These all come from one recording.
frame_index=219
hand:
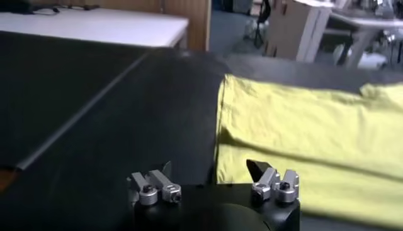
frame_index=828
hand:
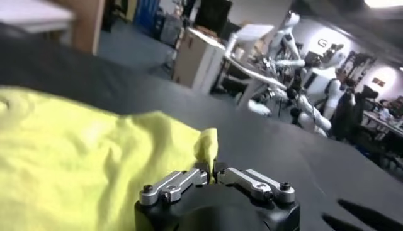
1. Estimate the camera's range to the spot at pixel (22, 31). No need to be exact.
~47 centimetres.
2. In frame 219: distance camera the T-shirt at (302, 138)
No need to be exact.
~34 centimetres.
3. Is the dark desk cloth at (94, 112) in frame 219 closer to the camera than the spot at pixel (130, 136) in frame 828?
No.
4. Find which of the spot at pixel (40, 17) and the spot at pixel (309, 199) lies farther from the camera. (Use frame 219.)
The spot at pixel (40, 17).
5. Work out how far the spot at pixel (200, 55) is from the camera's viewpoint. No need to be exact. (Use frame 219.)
~63 centimetres.
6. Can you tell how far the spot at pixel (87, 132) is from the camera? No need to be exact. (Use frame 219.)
~32 centimetres.
